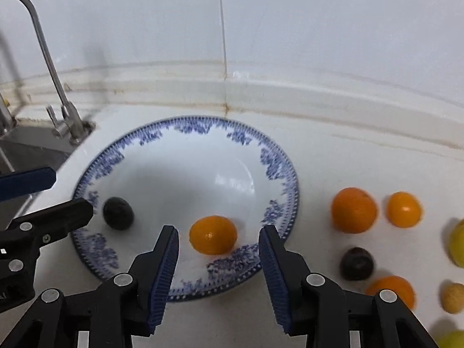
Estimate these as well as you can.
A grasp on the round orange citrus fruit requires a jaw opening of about 4 centimetres.
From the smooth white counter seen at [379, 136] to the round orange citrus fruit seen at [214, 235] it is 25 centimetres.
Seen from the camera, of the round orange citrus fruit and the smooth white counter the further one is the smooth white counter.
